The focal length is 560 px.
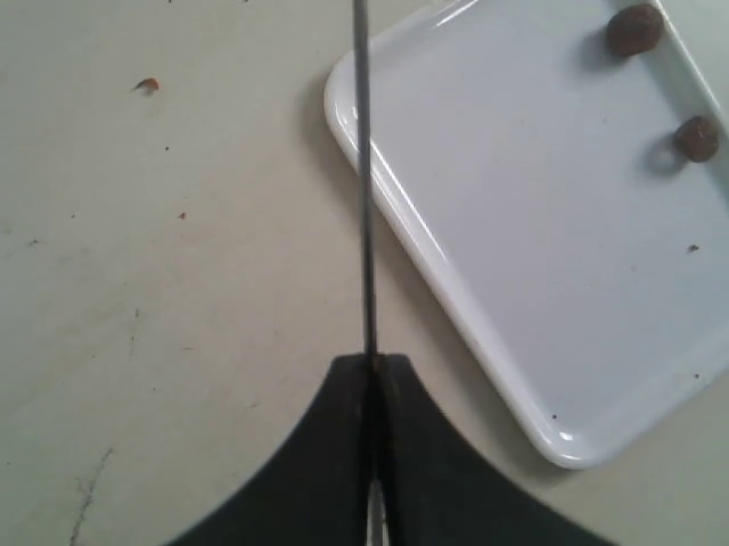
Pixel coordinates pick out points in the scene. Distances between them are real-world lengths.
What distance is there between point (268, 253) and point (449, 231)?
0.321ft

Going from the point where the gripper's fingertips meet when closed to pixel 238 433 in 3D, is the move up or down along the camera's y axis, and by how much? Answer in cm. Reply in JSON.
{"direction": "down", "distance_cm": 6.4}

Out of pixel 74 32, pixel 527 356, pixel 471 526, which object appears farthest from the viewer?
pixel 527 356

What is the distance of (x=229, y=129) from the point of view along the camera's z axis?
28.9 centimetres

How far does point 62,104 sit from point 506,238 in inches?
9.34

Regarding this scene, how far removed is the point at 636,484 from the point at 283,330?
22.0 cm

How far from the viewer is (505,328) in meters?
0.309

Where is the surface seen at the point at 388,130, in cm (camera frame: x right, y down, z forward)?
(1.4, -6.2, 29.8)

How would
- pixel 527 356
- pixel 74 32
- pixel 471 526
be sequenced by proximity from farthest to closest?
pixel 527 356
pixel 74 32
pixel 471 526

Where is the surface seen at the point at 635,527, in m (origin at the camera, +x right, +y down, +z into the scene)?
(0.155, 0.160, 0.323)

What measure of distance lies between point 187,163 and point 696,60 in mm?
292

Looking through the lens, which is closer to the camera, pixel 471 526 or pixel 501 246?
pixel 471 526

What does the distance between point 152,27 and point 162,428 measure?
20.1cm

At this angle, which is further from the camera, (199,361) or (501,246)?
(501,246)

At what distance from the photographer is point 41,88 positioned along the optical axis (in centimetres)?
27.5

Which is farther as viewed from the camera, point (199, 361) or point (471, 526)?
point (199, 361)

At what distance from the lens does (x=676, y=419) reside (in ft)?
1.071

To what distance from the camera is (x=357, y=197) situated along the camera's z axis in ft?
0.979

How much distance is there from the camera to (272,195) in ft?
0.958

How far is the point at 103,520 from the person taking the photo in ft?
0.922

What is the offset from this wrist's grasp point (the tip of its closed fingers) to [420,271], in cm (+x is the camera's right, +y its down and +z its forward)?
(3.0, -1.9, 17.9)

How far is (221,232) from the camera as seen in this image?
0.288m

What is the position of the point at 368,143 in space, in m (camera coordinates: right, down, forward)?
(0.003, -0.055, 0.295)

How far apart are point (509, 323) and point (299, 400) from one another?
0.122 metres

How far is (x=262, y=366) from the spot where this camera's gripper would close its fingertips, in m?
0.183

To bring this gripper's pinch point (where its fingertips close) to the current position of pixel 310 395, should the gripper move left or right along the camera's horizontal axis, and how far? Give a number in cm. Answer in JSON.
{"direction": "left", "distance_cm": 2.9}

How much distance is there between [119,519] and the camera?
0.925 ft
